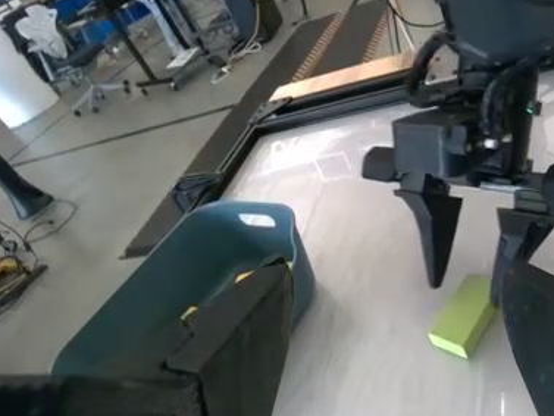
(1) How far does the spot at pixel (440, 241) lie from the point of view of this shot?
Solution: It's roughly 0.342 m from the lens.
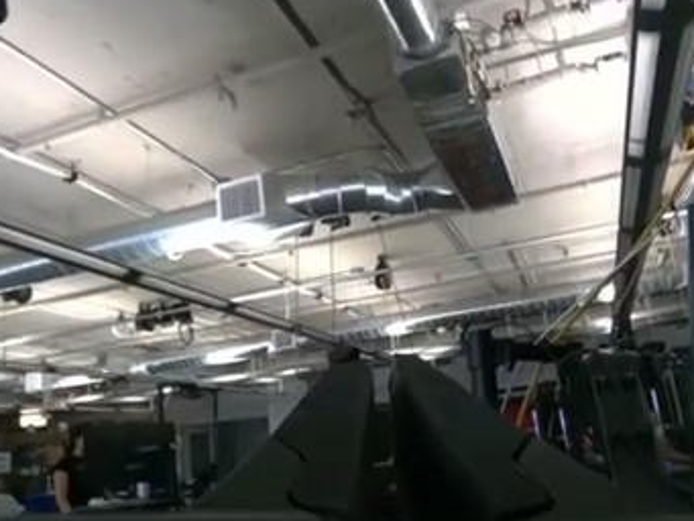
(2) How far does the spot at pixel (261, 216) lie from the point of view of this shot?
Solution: It's roughly 3.799 m from the lens.
